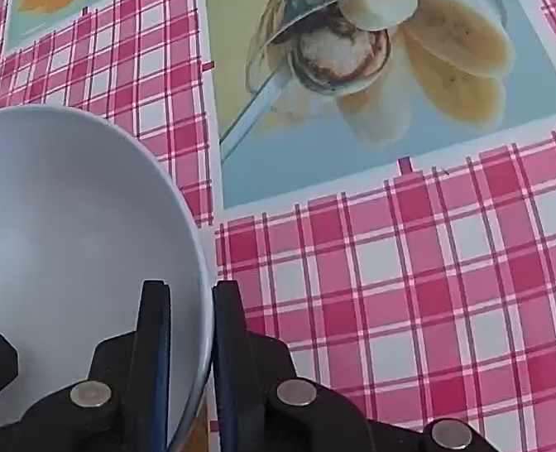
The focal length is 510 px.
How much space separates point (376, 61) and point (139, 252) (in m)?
0.095

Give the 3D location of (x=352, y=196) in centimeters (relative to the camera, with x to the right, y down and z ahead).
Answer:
(2.2, -0.8, 14.7)

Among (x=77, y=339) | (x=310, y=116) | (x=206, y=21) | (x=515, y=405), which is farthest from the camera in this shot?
(x=206, y=21)

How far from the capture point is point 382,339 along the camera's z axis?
0.132 m

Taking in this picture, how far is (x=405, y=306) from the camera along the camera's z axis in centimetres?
13.2

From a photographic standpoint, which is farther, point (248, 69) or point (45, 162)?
point (248, 69)

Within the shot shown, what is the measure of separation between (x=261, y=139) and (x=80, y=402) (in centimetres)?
11.0

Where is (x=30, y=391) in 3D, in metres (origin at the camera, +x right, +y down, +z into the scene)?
(-0.071, 0.052, 0.133)

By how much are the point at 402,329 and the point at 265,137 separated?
0.245 ft

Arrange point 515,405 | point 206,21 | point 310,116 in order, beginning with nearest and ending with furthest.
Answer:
1. point 515,405
2. point 310,116
3. point 206,21

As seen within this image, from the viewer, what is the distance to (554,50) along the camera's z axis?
136 millimetres

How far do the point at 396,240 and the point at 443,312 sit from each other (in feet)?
0.079

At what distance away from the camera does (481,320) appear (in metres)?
0.124

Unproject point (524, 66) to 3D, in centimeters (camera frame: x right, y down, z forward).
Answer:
(7.8, -4.6, 13.8)

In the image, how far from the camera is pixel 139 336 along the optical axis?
0.302ft

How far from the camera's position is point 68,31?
22.1cm

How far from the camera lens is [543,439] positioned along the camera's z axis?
0.355ft

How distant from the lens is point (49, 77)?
0.702 feet

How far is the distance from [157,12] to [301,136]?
9.7cm

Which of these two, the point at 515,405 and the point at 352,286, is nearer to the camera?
the point at 515,405

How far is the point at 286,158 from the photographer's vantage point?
6.24 inches

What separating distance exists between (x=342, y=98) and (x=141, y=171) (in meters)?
0.070

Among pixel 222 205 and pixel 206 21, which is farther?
pixel 206 21
